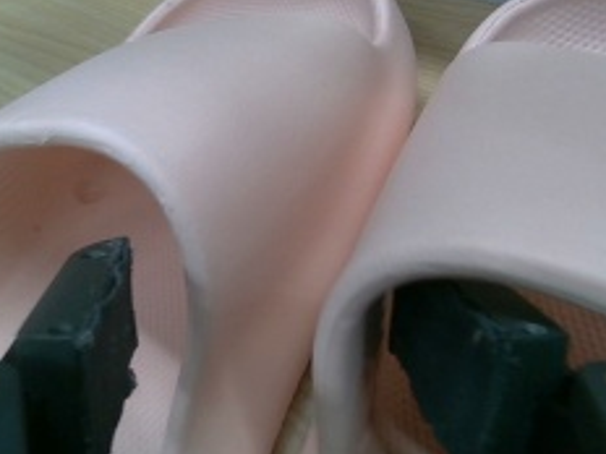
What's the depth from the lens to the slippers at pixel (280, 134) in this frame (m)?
Roughly 0.123 m

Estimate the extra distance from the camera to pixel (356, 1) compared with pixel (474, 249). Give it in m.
Roughly 0.103 m

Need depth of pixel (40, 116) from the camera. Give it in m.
Roughly 0.102 m

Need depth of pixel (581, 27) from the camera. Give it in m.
Roughly 0.160 m

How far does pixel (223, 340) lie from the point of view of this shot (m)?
Roughly 0.094 m

